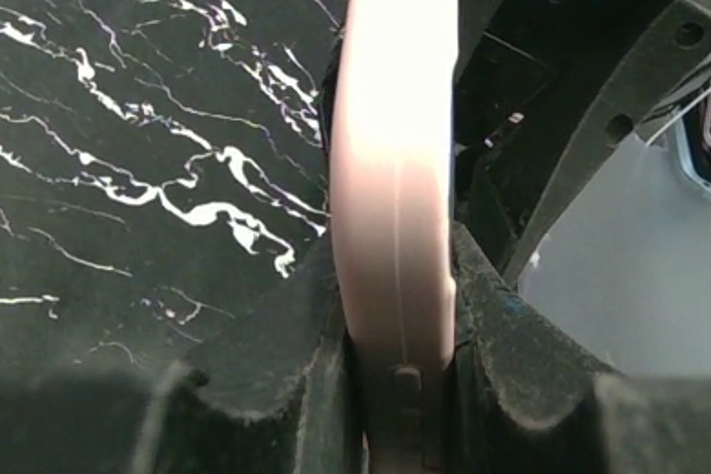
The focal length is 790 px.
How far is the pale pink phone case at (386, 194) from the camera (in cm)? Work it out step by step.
True size ~ 1.2 cm
Edge pixels: (330, 194), (450, 195)
Size in the image = sqrt((450 - 330)**2 + (195 - 194)**2) = 120 px
Distance from the camera = focal length * true size / size in the image = 790 * 1.2 / 120 = 7.9 cm
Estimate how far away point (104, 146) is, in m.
0.424
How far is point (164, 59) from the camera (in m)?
0.483
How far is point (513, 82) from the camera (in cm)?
24.4
